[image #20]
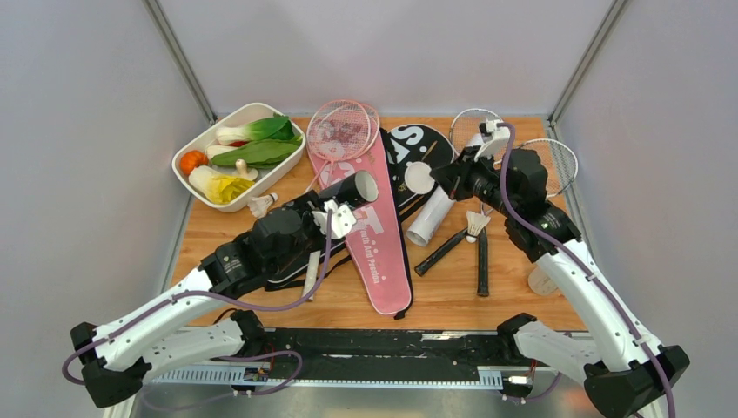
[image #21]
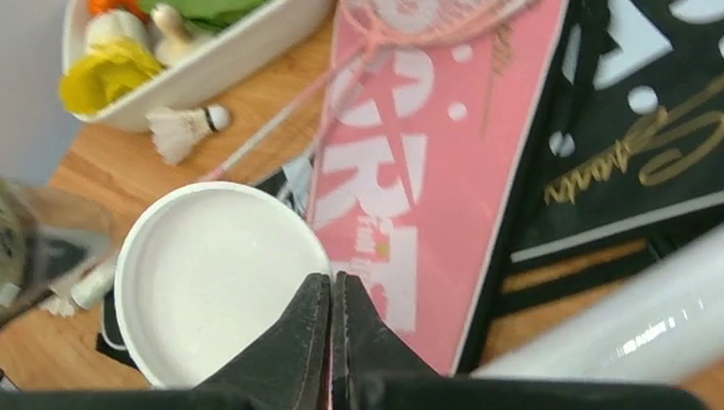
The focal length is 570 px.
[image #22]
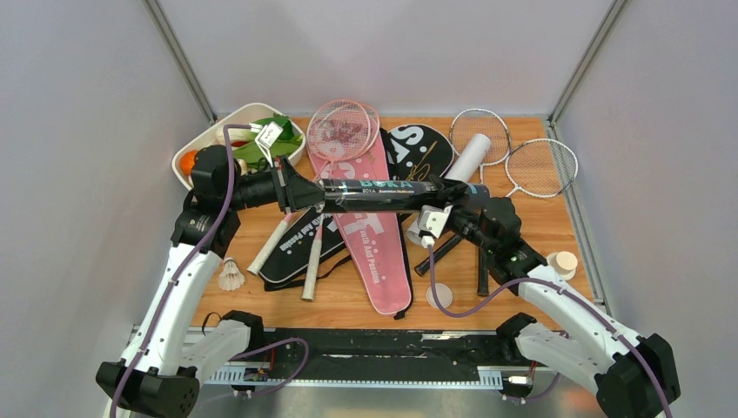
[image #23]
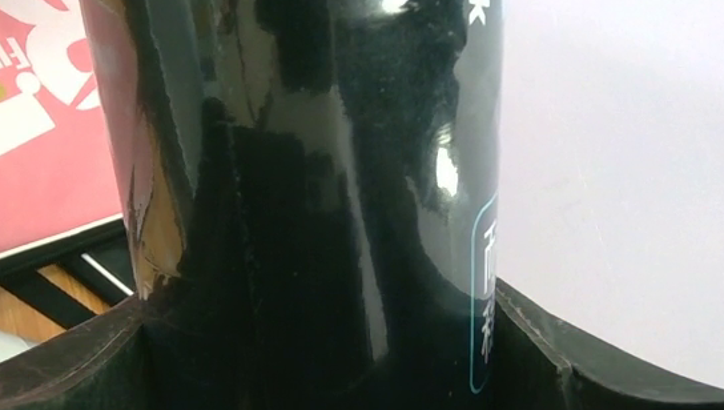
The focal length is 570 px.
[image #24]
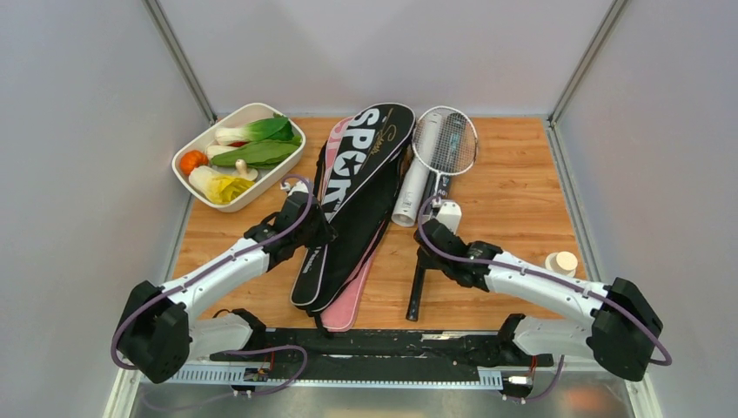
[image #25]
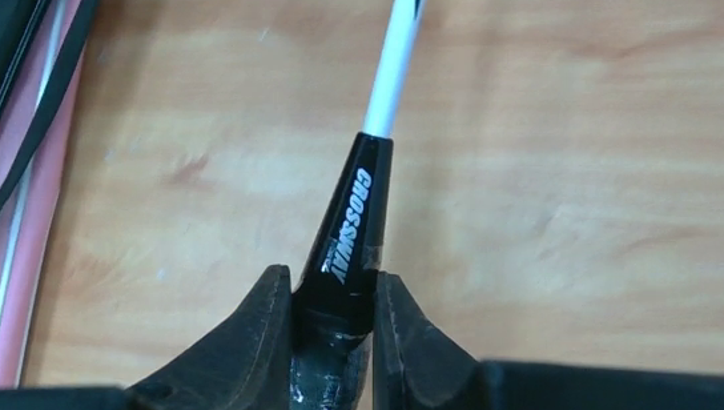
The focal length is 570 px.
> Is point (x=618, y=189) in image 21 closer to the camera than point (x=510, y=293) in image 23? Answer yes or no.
no
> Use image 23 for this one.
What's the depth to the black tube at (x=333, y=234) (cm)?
7.6
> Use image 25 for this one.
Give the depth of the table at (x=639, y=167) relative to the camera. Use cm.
20.2
